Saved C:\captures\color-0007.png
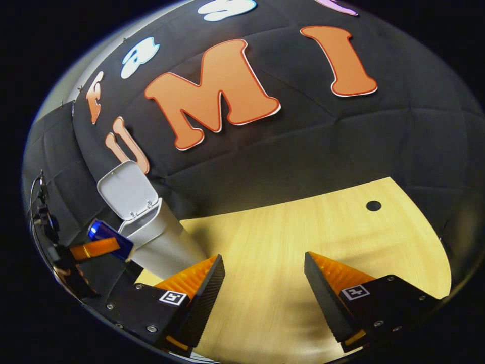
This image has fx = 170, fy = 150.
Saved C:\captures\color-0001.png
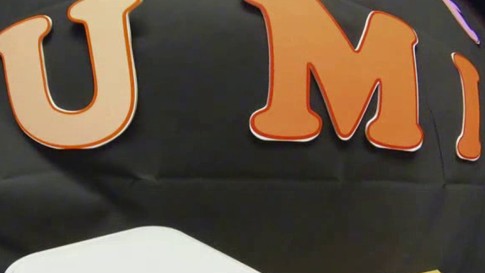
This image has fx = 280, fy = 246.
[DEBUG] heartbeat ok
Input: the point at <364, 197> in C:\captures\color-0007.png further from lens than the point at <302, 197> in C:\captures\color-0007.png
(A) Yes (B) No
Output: B
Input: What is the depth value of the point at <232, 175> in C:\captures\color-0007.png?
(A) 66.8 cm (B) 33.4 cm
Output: A
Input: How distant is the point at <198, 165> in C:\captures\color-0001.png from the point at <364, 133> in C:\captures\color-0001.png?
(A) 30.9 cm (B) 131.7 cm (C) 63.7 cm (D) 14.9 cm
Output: A
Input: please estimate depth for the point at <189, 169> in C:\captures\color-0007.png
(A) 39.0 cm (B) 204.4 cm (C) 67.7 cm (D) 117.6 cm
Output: C
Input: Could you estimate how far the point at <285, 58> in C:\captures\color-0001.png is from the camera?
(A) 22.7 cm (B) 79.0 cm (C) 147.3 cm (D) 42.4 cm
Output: D
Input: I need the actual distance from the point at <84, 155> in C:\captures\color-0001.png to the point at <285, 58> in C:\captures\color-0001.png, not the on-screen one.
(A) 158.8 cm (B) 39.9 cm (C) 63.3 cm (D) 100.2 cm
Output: B
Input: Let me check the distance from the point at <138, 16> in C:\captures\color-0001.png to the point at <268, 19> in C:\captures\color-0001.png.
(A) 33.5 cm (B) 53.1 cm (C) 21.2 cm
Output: C
